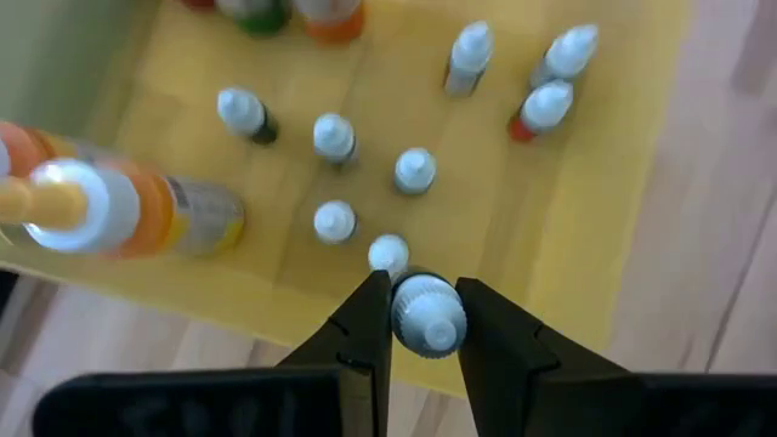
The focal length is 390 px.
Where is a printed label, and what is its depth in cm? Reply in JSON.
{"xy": [206, 228], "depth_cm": 16.8}
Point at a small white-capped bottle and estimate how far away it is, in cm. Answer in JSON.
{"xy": [474, 46], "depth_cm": 17.0}
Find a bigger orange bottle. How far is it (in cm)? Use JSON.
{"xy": [114, 210], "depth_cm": 11.8}
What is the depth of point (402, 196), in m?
0.210
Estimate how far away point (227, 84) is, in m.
0.214
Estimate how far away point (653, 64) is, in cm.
21.0
